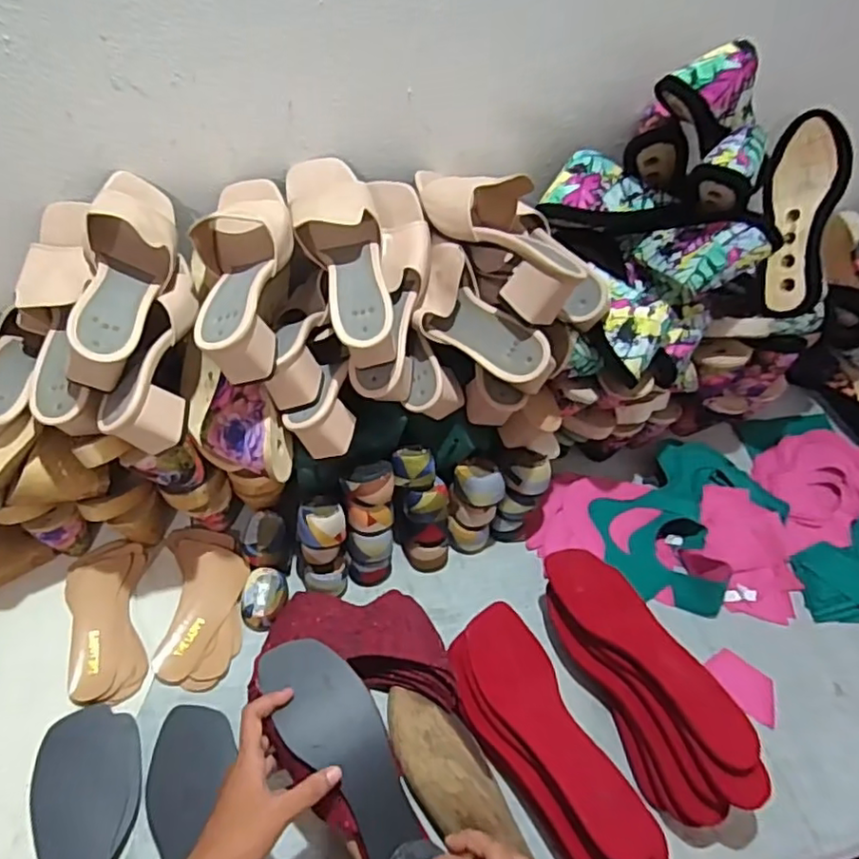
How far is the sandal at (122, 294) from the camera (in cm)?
58.2
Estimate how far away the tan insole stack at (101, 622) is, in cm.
68.2
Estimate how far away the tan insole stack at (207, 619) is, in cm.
70.5
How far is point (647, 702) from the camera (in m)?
0.582
